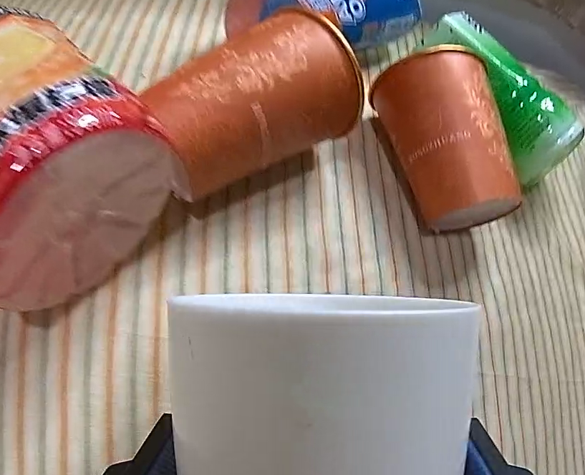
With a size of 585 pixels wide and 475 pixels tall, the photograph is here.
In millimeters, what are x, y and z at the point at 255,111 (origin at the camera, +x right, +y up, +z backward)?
(-14, 48, -163)

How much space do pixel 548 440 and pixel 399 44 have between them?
0.930 ft

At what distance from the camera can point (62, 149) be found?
10.0 centimetres

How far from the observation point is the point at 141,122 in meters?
0.12

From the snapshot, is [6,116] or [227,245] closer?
[6,116]

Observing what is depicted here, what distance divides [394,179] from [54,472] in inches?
8.54

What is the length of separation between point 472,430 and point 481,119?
155 millimetres

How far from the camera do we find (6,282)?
4.50 inches

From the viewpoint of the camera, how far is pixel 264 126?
0.551 ft

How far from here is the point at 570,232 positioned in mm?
275

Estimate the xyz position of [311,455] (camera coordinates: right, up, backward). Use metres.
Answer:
(0.003, -0.036, -0.067)

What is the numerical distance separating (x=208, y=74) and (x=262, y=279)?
0.09 m

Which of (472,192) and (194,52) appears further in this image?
(194,52)

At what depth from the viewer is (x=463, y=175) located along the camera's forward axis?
19.4 centimetres

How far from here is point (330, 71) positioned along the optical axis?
0.17 metres

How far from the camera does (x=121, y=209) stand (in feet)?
0.47

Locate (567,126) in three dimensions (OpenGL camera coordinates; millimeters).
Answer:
(165, 75, -227)

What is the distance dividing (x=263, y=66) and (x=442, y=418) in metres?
0.14

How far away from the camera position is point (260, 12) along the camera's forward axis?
0.684 feet

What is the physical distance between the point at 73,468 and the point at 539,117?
0.30 meters

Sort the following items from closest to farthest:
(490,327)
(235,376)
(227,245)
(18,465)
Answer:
(235,376) < (18,465) < (227,245) < (490,327)

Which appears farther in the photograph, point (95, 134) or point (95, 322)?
point (95, 322)

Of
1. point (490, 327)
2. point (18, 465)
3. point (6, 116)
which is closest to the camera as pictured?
point (6, 116)
